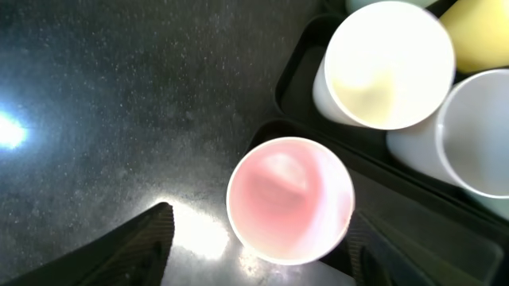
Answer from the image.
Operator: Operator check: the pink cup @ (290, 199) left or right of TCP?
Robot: right
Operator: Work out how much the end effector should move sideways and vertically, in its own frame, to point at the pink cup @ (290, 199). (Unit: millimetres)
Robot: right 24 mm; down 40 mm
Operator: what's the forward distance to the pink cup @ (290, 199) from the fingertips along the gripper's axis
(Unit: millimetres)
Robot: about 74 mm
